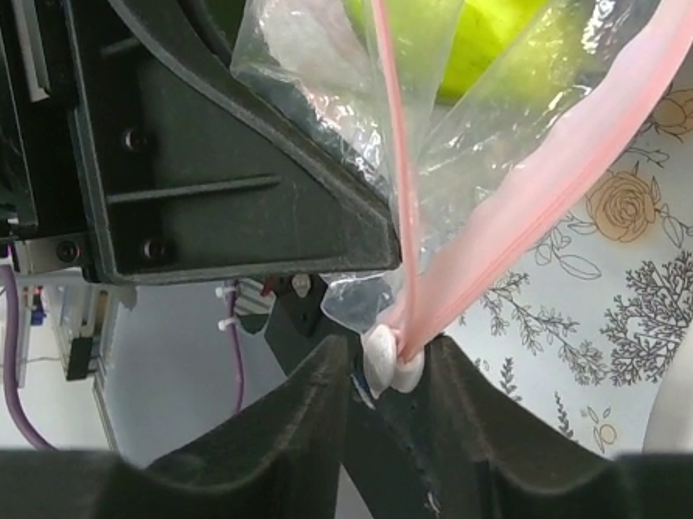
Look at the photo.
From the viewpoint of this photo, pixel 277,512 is 61 millimetres away.
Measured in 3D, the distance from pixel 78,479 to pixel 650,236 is 226 millimetres.
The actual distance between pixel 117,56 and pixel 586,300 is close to 189 millimetres.
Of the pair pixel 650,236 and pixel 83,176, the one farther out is pixel 650,236.
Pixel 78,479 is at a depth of 34 millimetres.
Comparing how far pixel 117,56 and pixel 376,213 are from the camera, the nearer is pixel 376,213.
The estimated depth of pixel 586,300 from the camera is 242 millimetres.
